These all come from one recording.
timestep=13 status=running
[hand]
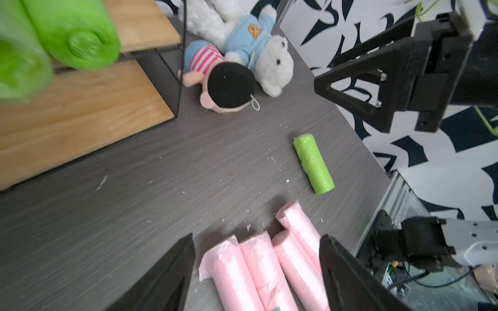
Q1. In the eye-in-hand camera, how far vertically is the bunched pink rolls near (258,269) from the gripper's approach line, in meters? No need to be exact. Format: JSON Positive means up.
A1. {"up_m": -0.18}

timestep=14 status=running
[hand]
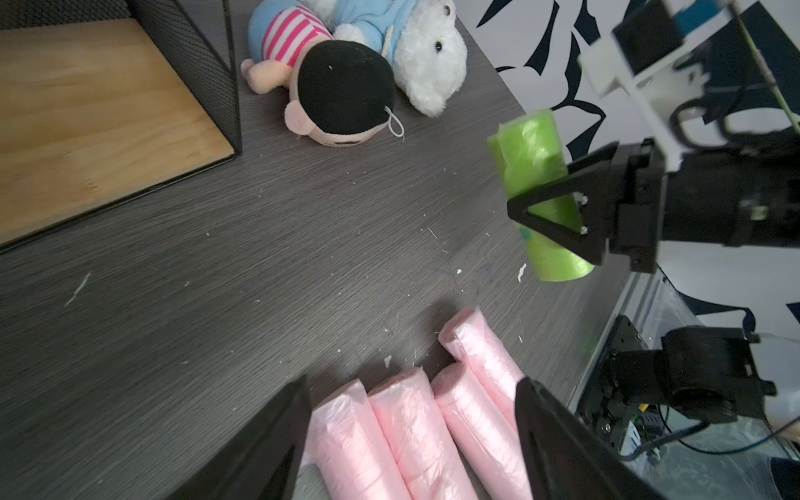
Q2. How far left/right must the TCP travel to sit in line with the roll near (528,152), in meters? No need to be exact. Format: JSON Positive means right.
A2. {"right_m": 0.09}

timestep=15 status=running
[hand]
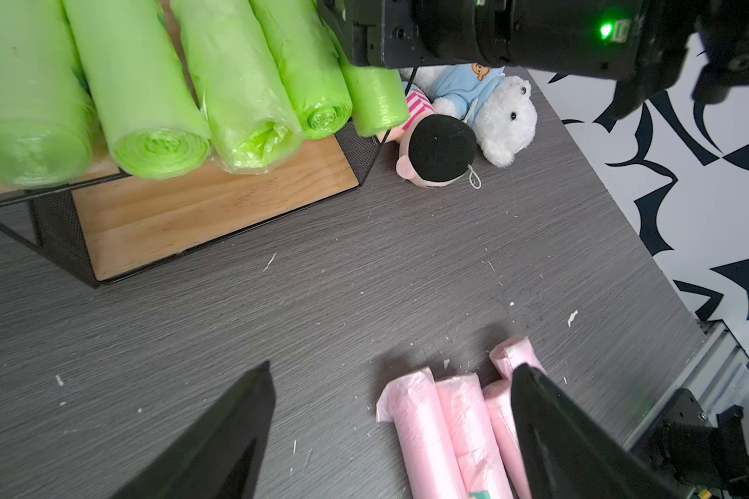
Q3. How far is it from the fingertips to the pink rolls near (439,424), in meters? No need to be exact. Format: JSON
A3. {"answer_m": 0.27}

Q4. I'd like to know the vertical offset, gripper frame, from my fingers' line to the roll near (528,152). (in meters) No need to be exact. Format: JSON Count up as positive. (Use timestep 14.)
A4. {"up_m": 0.05}

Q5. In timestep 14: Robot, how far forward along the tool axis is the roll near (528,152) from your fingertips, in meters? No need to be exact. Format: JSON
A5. {"answer_m": 0.16}

